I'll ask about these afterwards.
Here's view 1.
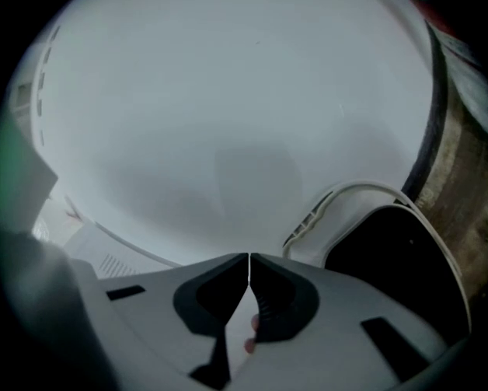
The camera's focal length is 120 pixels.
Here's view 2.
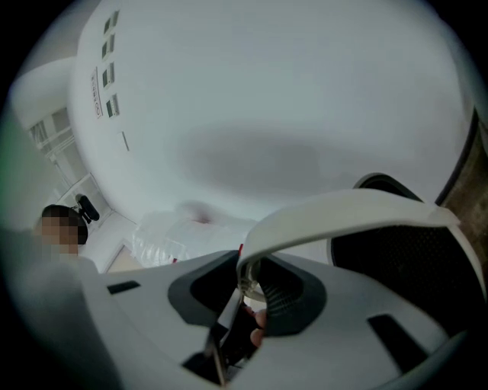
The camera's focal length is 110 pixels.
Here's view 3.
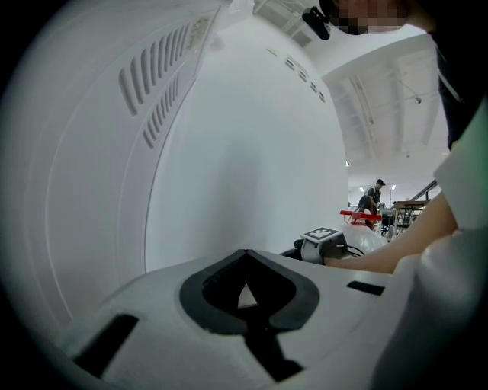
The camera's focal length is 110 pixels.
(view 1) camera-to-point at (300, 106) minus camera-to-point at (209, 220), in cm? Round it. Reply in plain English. Close to -7 centimetres.
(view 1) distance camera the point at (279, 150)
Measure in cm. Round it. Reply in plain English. 11 centimetres.
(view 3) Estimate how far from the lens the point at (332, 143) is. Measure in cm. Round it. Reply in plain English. Around 61 centimetres.
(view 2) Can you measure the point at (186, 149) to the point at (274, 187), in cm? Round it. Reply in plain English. Looks like 26 centimetres.
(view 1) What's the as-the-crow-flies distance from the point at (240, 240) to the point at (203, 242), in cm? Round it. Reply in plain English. approx 6 centimetres
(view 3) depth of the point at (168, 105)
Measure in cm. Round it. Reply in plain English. Depth: 14 centimetres.
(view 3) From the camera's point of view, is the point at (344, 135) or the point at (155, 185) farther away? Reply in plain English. It would be the point at (344, 135).
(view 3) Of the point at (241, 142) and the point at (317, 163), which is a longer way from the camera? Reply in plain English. the point at (317, 163)
